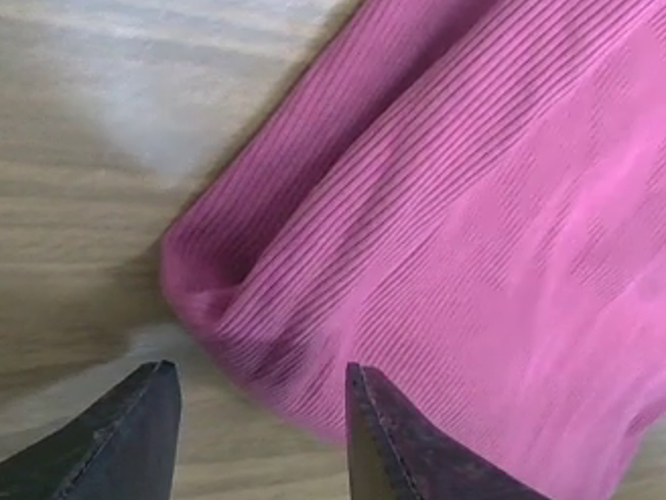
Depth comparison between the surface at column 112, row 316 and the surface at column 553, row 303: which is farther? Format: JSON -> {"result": "surface at column 553, row 303"}
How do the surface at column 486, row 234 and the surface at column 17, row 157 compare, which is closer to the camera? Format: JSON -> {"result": "surface at column 17, row 157"}
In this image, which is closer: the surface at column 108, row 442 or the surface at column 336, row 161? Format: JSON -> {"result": "surface at column 108, row 442"}
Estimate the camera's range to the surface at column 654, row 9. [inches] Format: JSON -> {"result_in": 6.3}
